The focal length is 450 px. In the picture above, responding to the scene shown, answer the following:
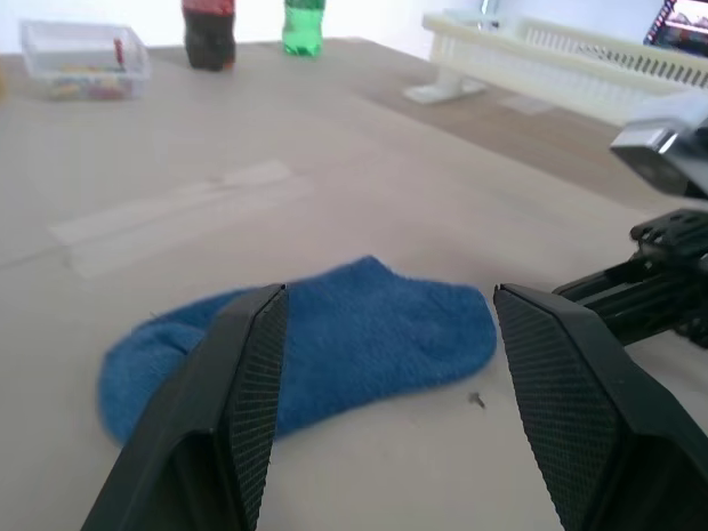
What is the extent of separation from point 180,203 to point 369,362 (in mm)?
174

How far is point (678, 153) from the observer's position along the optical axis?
7.22 inches

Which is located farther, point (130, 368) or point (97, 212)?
point (97, 212)

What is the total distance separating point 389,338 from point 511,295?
0.384ft

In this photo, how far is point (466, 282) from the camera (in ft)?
0.826

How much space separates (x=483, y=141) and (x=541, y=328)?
0.428 m

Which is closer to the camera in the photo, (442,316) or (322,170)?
(442,316)

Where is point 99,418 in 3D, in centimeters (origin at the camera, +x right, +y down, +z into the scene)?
(-9.2, 5.5, 15.9)

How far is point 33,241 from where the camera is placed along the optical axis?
0.787ft

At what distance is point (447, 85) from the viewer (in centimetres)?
57.4

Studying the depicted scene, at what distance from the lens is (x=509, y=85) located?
0.460m

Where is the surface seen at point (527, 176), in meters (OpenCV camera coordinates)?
(0.157, -0.081, 0.404)

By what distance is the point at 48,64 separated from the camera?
0.456 metres

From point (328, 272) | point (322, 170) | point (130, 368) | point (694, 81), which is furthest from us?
point (694, 81)

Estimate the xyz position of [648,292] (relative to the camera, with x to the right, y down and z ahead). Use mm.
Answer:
(140, 13, 210)

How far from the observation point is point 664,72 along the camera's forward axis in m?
0.520

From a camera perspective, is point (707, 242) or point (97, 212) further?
point (97, 212)

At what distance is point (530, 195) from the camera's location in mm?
368

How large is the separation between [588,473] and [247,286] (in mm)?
188

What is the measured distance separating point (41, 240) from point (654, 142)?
0.305 m

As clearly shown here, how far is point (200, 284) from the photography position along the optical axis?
22.6 centimetres

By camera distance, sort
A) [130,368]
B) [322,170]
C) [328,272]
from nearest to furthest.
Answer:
1. [130,368]
2. [328,272]
3. [322,170]

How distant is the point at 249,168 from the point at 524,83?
0.965 ft
